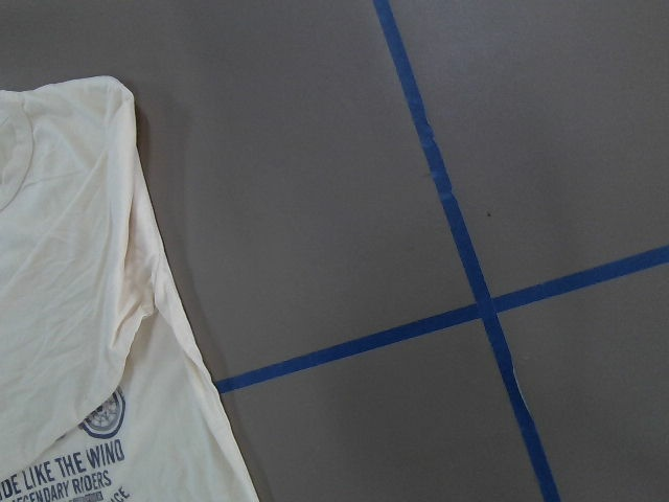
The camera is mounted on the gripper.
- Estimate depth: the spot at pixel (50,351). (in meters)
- Approx. 0.407 meters
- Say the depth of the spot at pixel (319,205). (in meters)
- Approx. 0.348 meters
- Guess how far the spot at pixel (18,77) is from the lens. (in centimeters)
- Approx. 42.6 centimeters
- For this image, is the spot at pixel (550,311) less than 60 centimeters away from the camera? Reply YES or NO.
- YES
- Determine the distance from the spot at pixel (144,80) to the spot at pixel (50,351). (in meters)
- Approx. 0.240 meters
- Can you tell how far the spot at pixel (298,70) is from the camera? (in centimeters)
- Approx. 35.4 centimeters
